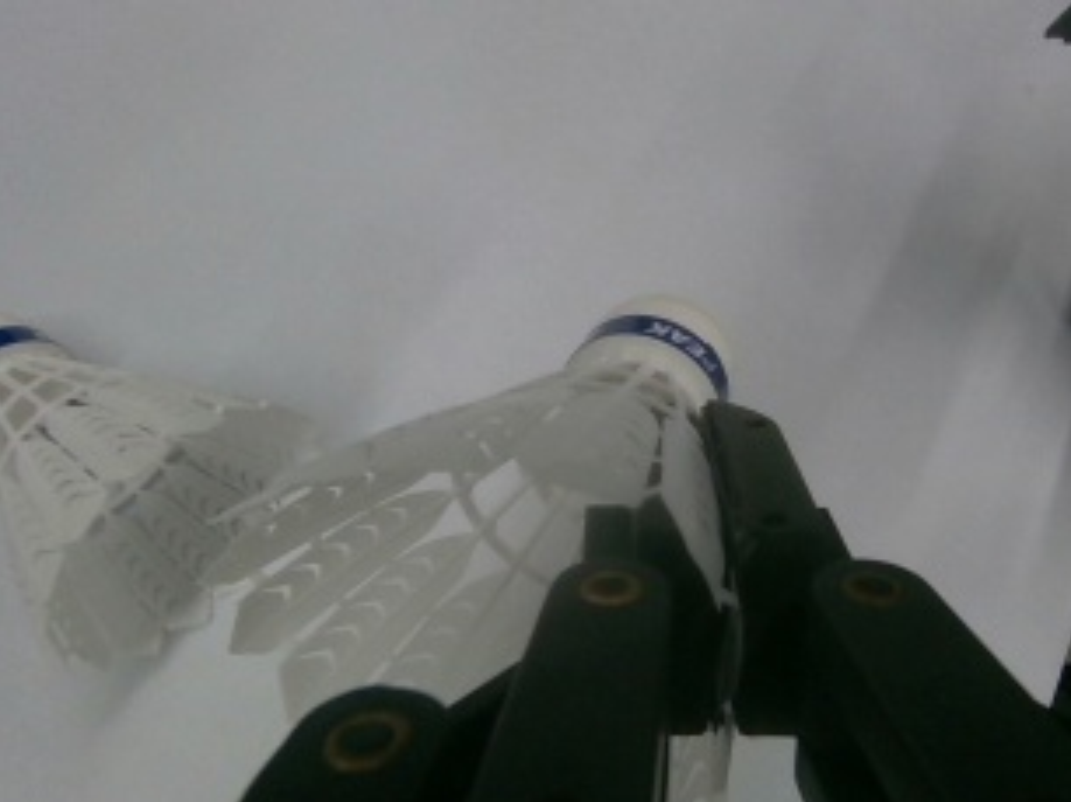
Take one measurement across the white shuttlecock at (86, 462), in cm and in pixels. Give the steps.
Actual size ≈ 4.8 cm
Endpoints: (39, 606), (116, 373)
Apparent size = √((116 - 39)² + (606 - 373)²) = 245 px
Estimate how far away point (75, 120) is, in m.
0.198
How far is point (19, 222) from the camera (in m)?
0.187
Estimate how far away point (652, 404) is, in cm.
12.2
